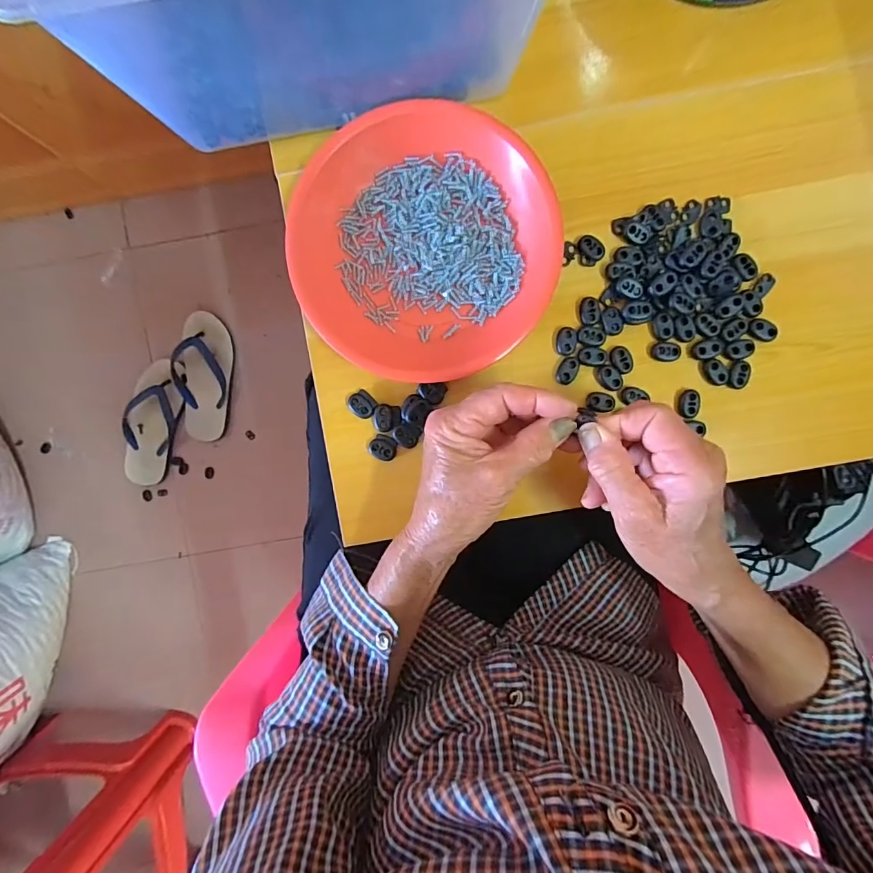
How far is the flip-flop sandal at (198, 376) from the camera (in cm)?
84.4
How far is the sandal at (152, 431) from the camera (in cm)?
85.1
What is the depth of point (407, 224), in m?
0.323
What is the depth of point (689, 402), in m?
0.343
